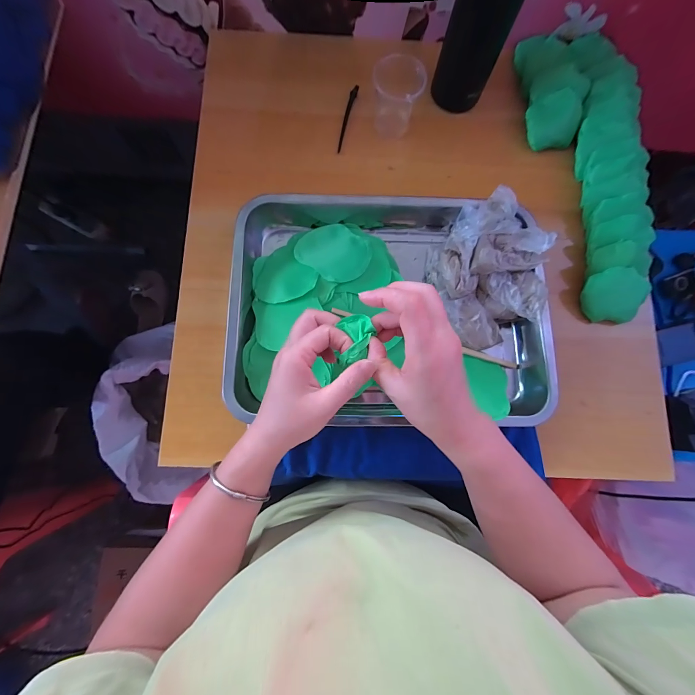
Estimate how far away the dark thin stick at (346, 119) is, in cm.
43.9
